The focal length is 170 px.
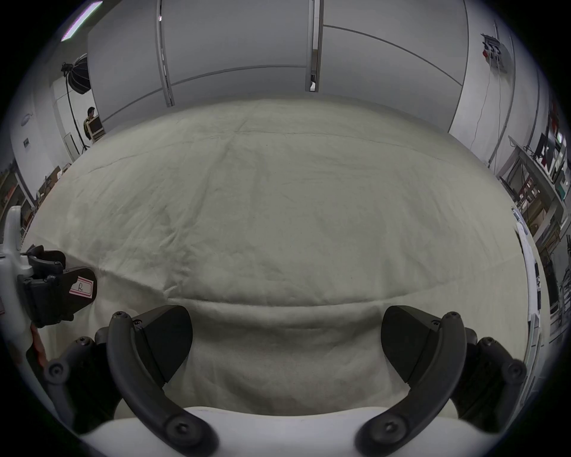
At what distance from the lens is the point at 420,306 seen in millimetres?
74

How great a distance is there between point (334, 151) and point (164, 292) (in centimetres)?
19.9

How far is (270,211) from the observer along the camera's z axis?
117 mm

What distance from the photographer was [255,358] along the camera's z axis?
65mm

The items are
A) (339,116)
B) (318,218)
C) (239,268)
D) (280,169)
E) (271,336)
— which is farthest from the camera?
(339,116)

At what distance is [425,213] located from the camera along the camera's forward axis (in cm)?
12.1

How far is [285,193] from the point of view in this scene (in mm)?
128

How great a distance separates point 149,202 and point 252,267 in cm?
12.3

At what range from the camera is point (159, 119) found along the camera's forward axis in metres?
0.358

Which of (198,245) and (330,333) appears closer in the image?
(330,333)

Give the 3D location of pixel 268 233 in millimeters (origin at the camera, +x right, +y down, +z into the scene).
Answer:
(-10, 3, 106)

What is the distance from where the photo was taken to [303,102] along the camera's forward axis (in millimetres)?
348

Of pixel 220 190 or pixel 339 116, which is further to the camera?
pixel 339 116

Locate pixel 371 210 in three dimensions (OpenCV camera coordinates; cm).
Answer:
(6.7, -1.4, 12.0)

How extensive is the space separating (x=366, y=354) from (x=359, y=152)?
195mm

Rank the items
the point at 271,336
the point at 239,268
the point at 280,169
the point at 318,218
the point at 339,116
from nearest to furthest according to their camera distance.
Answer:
the point at 271,336 → the point at 239,268 → the point at 318,218 → the point at 280,169 → the point at 339,116

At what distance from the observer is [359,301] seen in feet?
0.267

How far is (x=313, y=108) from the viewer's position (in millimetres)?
307

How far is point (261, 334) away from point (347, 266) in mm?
60

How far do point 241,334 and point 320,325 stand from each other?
0.129ft

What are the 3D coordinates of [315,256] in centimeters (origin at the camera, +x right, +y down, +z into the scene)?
(1.8, 1.6, 9.7)

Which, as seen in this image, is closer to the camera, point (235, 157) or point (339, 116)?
point (235, 157)

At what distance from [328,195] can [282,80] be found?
1.103 meters
